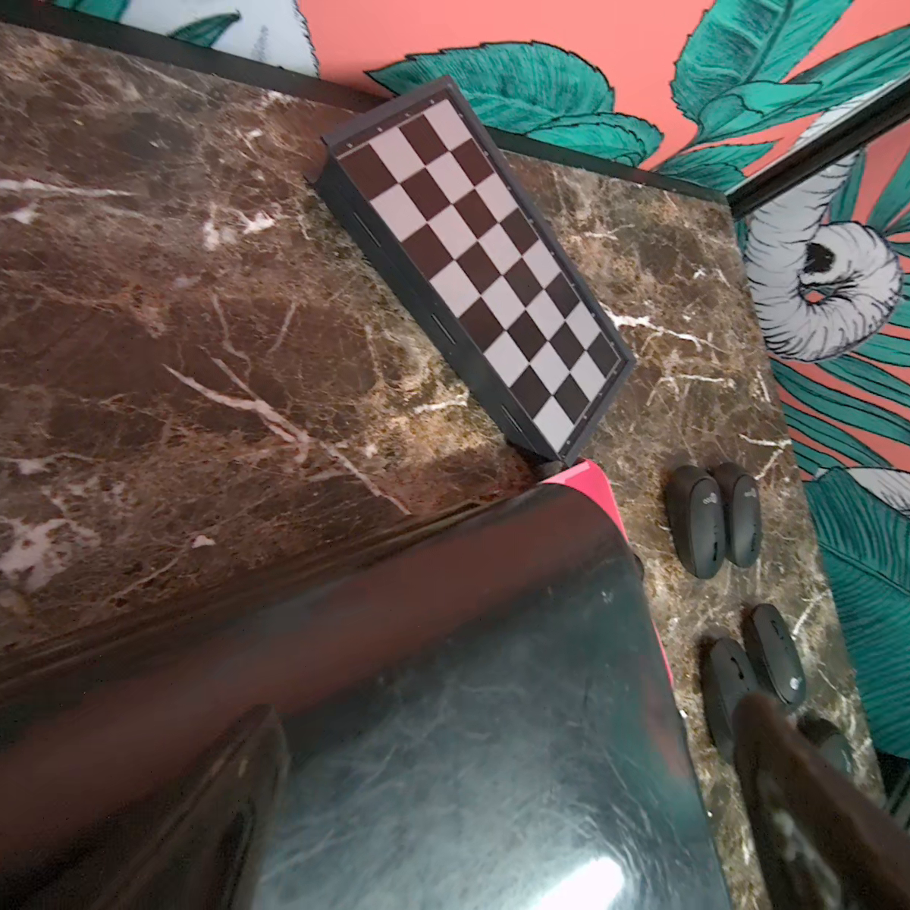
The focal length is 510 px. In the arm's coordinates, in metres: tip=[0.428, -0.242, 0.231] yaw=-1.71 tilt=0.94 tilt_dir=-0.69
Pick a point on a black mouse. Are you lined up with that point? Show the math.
Black mouse: at (692, 491)
Where the gripper would land, going straight down: (430, 705)
Error right in the image ≈ 0.330 m
Error up in the image ≈ 0.111 m
Image right, in the arm's axes = (cos(yaw), sin(yaw)) = (cos(-1.71), sin(-1.71)) = (-0.139, -0.990)
Image up, in the arm's axes = (-sin(yaw), cos(yaw)) = (0.990, -0.139)
Move = error right * image right + error up * image up = 0.330 * (-0.139, -0.990) + 0.111 * (0.990, -0.139) = (0.064, -0.342) m
Target = tip + move = (0.428, -0.242) + (0.064, -0.342) = (0.492, -0.584) m
Length of the move = sqrt(0.064^2 + (-0.342)^2) = 0.348 m
Lined up (within 0.02 m)? 0.348 >= 0.02, so no
